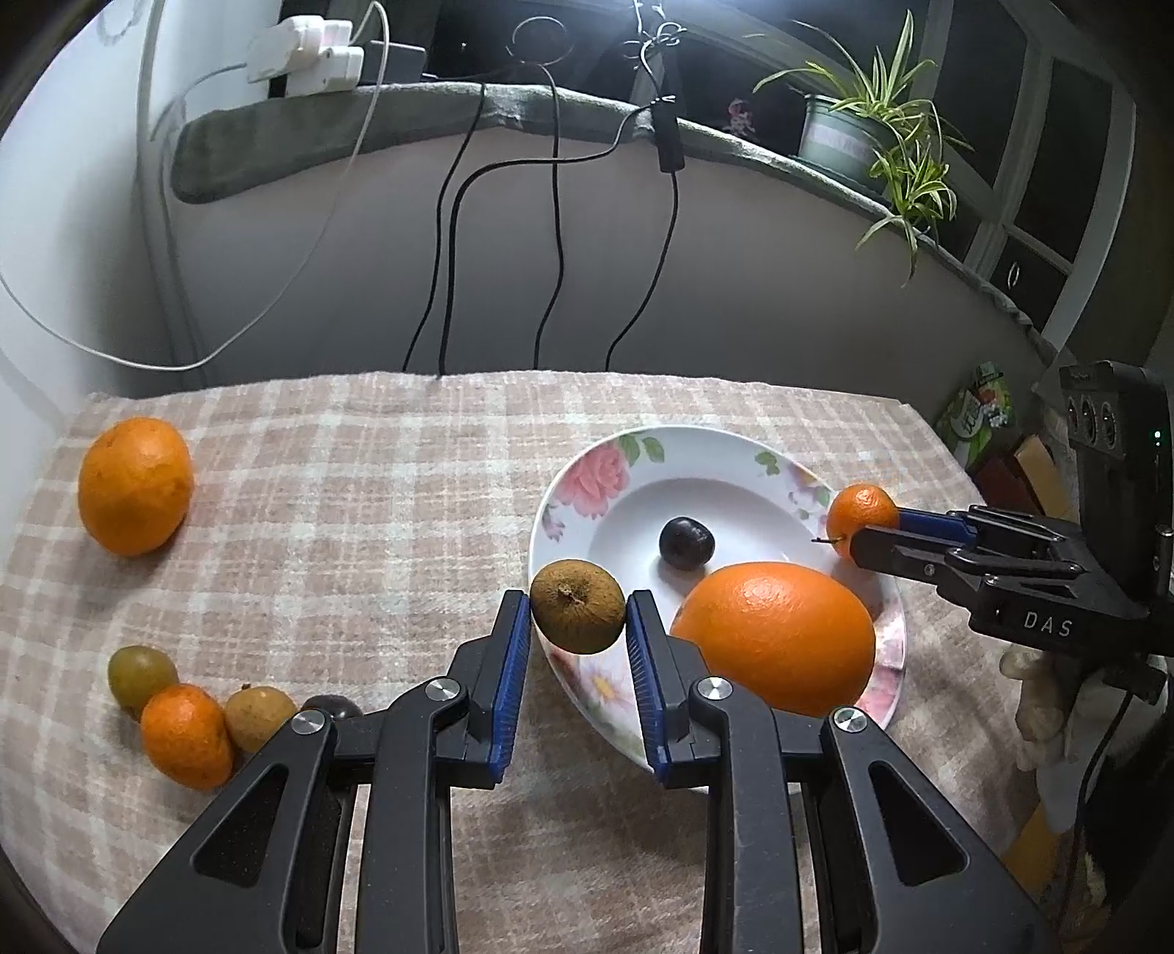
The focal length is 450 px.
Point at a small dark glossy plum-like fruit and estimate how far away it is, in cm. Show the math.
Pixel: (687, 541)
Edge pixels: (660, 531), (709, 560)
Span in pixels = √((709 - 660)² + (560 - 531)²) = 57 px
Real span ≈ 2.6 cm
Distance from the camera = focal length × real span / span in pixels = 450 × 2.6 / 57 = 20.5 cm
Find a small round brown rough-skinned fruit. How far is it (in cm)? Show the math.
Pixel: (578, 606)
Edge pixels: (577, 559), (577, 654)
Span in pixels = 654 - 559 = 95 px
Real span ≈ 2.6 cm
Distance from the camera = focal length × real span / span in pixels = 450 × 2.6 / 95 = 12.3 cm
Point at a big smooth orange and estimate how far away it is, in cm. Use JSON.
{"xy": [775, 635], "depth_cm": 11.9}
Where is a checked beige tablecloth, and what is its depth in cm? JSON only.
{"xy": [382, 470], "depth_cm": 21.5}
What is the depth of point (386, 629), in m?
0.16
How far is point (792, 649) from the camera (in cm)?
11.6
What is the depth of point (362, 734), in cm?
6.8
